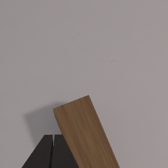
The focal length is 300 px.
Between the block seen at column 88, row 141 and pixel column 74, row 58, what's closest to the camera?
the block seen at column 88, row 141
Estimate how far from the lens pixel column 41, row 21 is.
approx. 35.4 cm
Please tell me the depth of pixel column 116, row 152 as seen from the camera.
approx. 31.4 cm
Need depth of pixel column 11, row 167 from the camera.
approx. 30.4 cm
